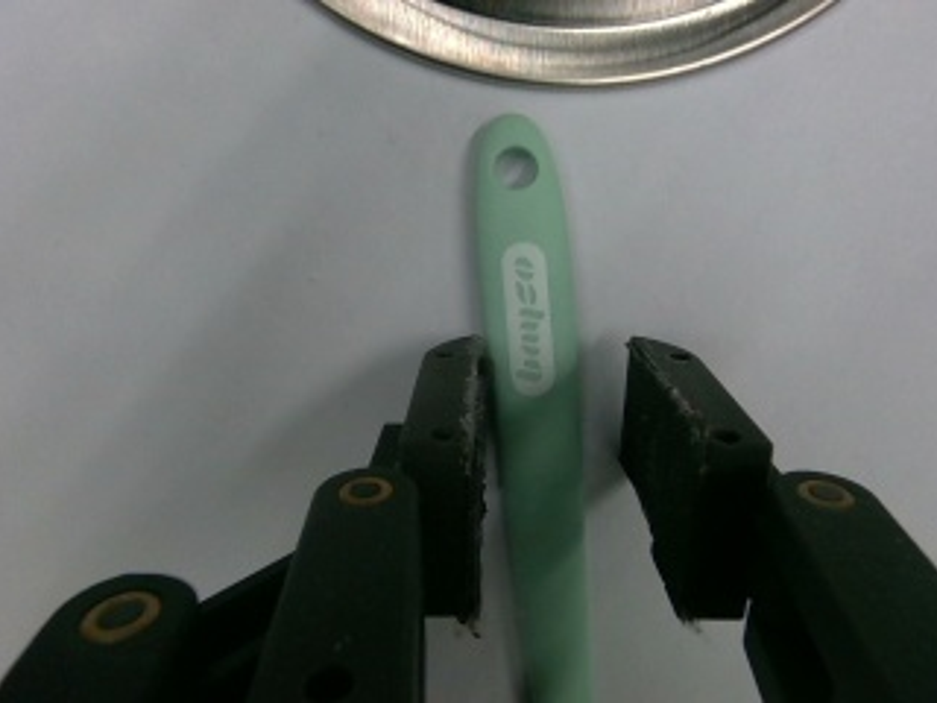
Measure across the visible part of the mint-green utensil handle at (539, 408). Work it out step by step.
Real span ≈ 1.4 cm
Edges: (498, 413), (577, 405)
Span in pixels = √((577 − 498)² + (413 − 405)²) = 79 px
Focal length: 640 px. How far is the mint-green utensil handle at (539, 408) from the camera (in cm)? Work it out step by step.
Distance = focal length × real span ÷ span in pixels = 640 × 1.4 ÷ 79 = 11.3 cm
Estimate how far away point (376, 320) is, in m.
0.12
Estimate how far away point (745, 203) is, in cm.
11.4
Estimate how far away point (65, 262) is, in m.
0.11
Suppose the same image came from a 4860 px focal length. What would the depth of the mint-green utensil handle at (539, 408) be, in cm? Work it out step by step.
Distance = focal length × real span ÷ span in pixels = 4860 × 1.4 ÷ 79 = 86.1 cm
